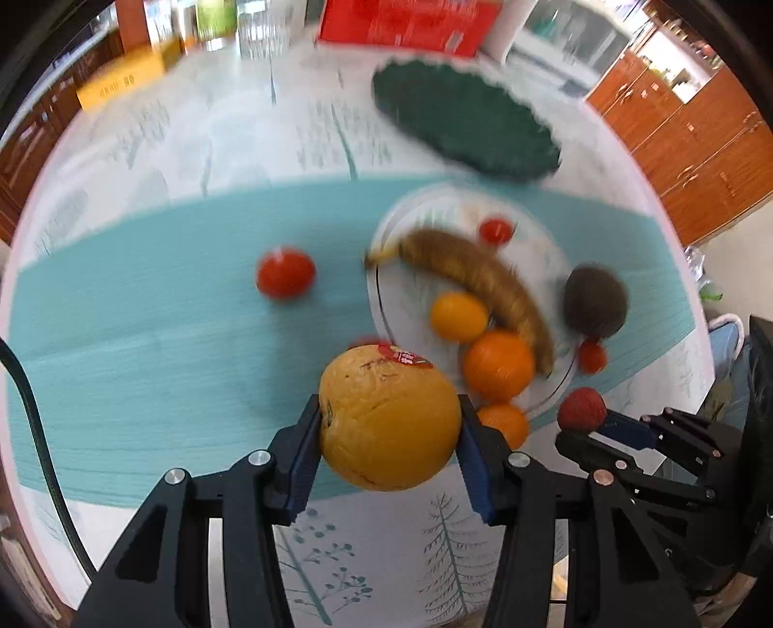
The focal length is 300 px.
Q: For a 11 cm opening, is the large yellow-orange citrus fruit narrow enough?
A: Yes
